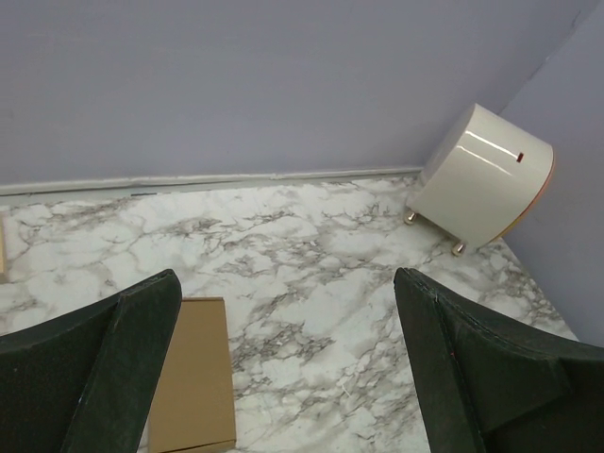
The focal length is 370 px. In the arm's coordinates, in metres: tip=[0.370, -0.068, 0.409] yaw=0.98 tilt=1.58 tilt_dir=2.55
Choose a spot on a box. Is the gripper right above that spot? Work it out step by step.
Box: pixel (192, 415)
Where the gripper would land: (194, 443)
Error right in the image ≈ -0.008 m
Error up in the image ≈ 0.027 m
Image right, in the arm's axes = (cos(yaw), sin(yaw)) = (cos(0.98), sin(0.98)) = (0.557, 0.830)
Image up, in the arm's axes = (-sin(yaw), cos(yaw)) = (-0.830, 0.557)
Move = error right × image right + error up × image up = -0.008 × (0.557, 0.830) + 0.027 × (-0.830, 0.557) = (-0.027, 0.008) m
New position = tip + move = (0.370, -0.068) + (-0.027, 0.008) = (0.343, -0.060) m
Length of the move = √((-0.027)² + 0.008²) = 0.028 m
Lined up (within 0.02 m)? 0.028 ≥ 0.02, so no
